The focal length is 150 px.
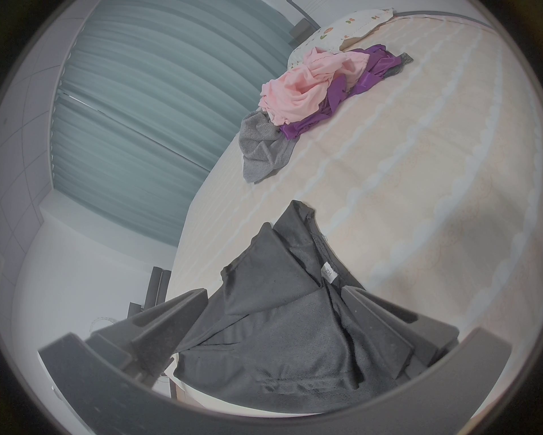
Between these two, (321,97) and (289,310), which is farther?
(321,97)

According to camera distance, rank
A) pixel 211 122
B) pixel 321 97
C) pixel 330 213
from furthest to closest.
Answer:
pixel 211 122 → pixel 321 97 → pixel 330 213

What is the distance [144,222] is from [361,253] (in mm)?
2674

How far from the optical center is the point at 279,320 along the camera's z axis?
14.5 cm

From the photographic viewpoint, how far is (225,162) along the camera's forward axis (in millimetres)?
870

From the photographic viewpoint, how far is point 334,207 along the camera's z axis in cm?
17.0

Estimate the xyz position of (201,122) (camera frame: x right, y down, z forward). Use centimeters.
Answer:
(-67.6, -92.0, 119.5)

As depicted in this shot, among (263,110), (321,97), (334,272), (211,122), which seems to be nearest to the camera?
(334,272)

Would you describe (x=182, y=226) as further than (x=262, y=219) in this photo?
Yes

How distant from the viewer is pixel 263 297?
0.580 ft

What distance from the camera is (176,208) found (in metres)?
1.82

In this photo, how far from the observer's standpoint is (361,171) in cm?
15.7

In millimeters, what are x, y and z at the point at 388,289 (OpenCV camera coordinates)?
(97, 59, 95)

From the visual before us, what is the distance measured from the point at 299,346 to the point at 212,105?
1636 mm

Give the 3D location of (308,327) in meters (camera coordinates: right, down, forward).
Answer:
(0.035, 0.105, 0.120)

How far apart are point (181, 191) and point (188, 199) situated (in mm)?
139

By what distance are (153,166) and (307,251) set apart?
6.330 feet

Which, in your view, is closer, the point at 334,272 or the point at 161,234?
the point at 334,272

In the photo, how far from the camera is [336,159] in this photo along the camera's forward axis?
196 mm

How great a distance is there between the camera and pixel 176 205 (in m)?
1.78

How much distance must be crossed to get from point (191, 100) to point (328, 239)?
1.61 meters

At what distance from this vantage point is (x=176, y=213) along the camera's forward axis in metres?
1.87

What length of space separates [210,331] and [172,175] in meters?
1.77
